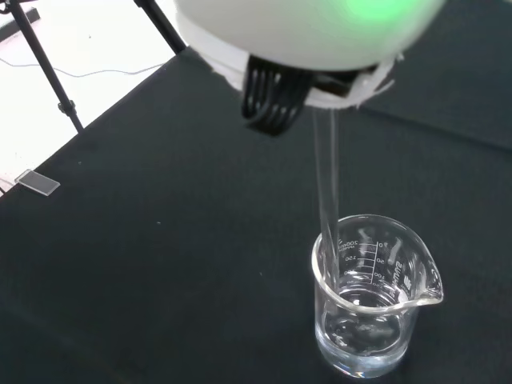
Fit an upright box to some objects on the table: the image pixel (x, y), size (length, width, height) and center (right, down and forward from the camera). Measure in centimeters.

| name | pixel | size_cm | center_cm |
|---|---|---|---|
| glass beaker | [366, 316] | [6.6, 6.5, 9.5] | [6.9, 7.1, 31.3] |

